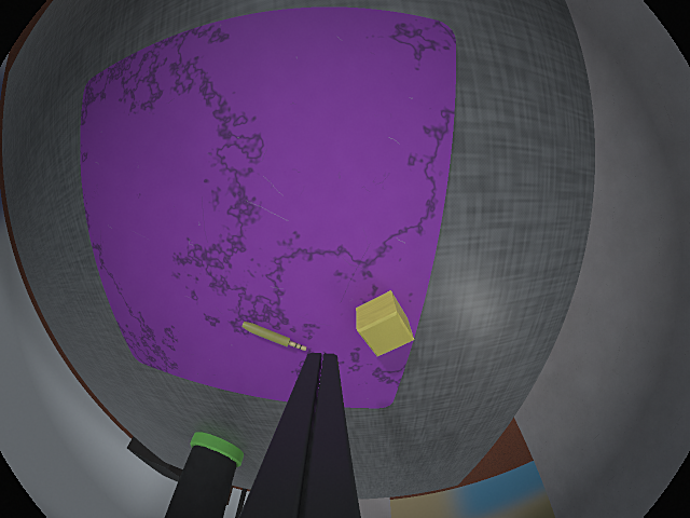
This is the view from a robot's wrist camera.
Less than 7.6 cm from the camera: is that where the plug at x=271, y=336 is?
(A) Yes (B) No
(B) No

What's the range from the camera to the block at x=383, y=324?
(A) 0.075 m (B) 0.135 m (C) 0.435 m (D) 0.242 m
(B) 0.135 m

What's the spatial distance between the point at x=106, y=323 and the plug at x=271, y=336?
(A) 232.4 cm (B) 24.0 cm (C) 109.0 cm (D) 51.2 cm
(B) 24.0 cm

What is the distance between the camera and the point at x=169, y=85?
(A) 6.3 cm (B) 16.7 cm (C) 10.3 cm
(C) 10.3 cm

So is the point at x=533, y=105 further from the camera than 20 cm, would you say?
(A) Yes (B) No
(B) No

